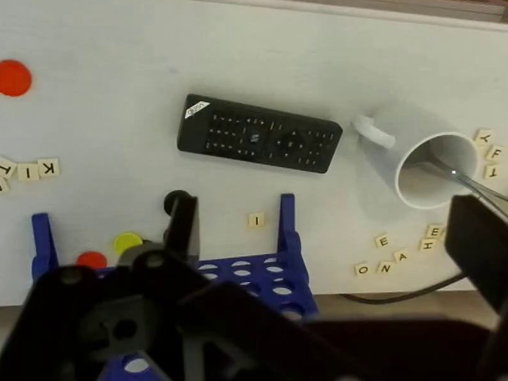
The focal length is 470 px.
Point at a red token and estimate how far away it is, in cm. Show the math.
Location: (11, 77)
Edge pixels: (11, 60), (11, 96)
Size in pixels = 96 − 60 = 36 px
Physical size ≈ 3.3 cm
Distance = focal length × physical size / size in pixels = 470 × 3.3 / 36 = 43.1 cm
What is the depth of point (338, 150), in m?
0.51
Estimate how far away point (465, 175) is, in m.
0.45
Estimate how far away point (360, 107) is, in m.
0.49
